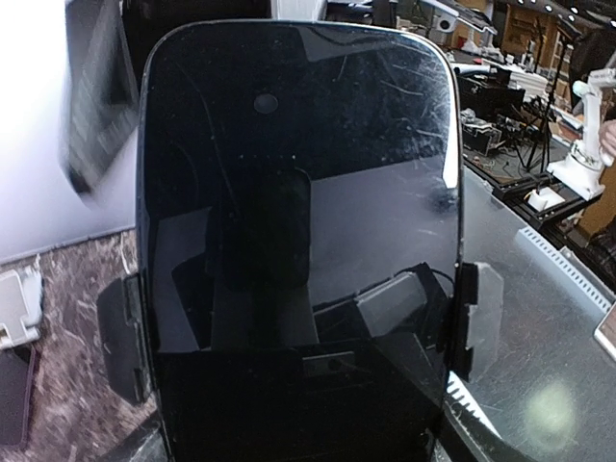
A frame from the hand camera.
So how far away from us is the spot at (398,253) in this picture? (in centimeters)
The spot at (398,253) sits about 7.3 centimeters away.
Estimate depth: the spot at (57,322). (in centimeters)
36.8 centimeters from the camera.
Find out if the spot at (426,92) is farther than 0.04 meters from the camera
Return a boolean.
True
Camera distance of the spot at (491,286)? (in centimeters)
It's about 7.5 centimeters away.
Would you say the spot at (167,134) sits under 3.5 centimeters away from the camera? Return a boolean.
False
